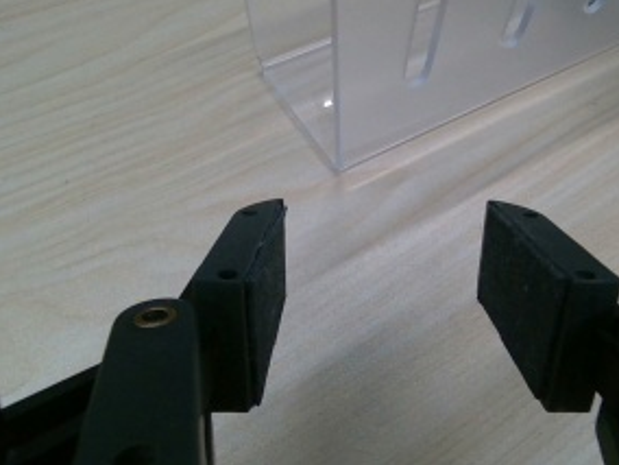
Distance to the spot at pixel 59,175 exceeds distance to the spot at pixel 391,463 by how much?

The spot at pixel 59,175 is farther by 60 mm.

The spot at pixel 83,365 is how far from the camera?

Maybe 136 mm.

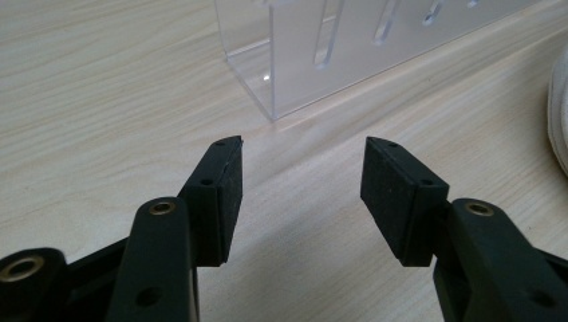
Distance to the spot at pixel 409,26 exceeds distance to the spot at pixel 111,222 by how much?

The spot at pixel 409,26 is farther by 30 mm.

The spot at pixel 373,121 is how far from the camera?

Maybe 169 mm.

